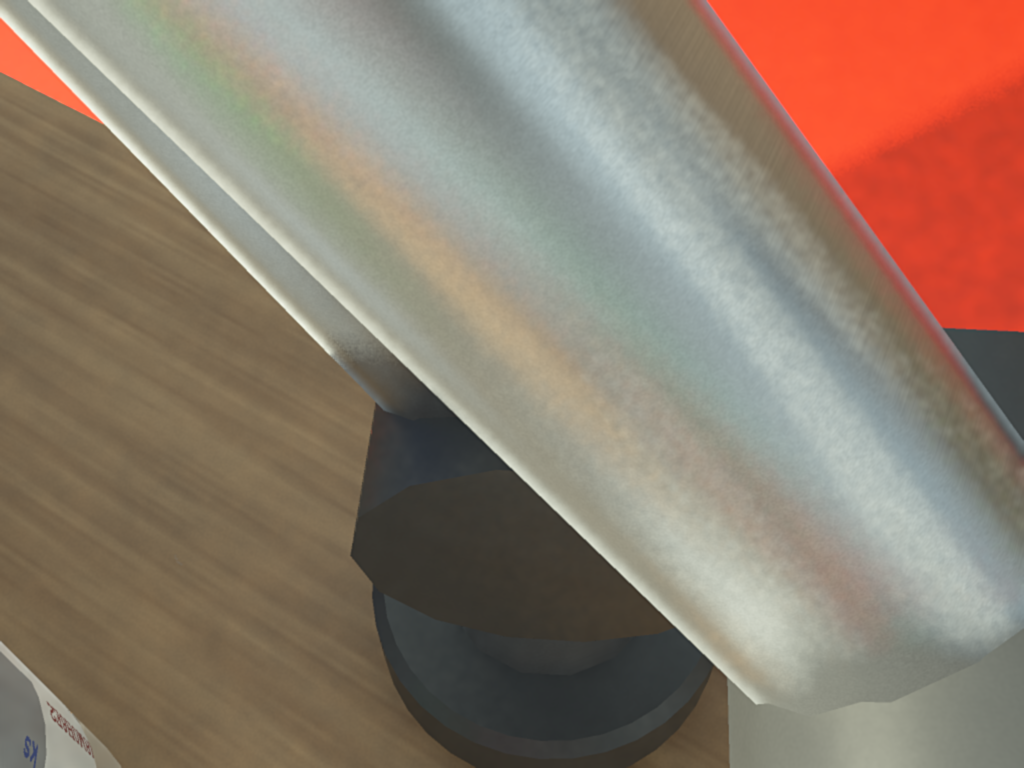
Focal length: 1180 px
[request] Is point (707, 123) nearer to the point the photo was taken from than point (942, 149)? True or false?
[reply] True
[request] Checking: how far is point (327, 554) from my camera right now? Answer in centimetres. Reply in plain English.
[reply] 41.2 cm or so.
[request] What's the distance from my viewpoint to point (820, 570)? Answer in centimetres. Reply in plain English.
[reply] Depth: 17.0 cm.
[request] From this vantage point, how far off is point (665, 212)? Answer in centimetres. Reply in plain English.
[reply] About 14.4 cm from the camera.
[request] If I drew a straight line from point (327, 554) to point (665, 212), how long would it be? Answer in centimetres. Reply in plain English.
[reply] ~29.2 cm
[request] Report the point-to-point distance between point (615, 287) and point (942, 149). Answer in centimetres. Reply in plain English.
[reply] I'd say 151.0 cm.
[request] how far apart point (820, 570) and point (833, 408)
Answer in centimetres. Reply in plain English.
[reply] About 2.6 cm, straight-line.
